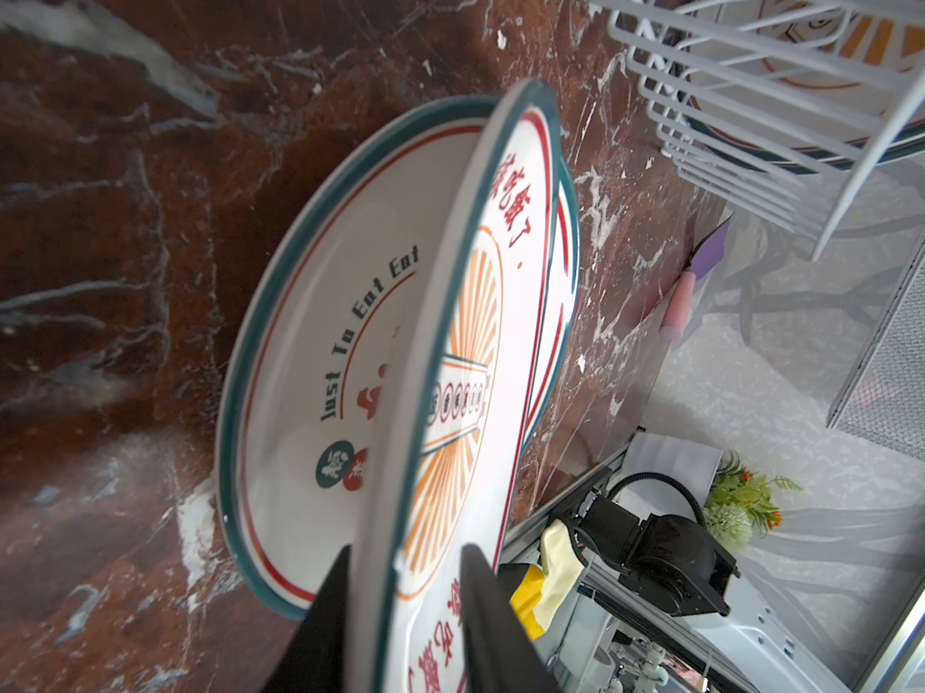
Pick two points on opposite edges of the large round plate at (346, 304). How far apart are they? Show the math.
Physical span: about 12.5 cm
Edges: (247, 582), (400, 117)
Span in the image = sqrt((400 - 247)^2 + (582 - 117)^2) = 490 px
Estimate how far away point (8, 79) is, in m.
0.069
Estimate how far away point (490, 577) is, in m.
0.081
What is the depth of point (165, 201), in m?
0.091
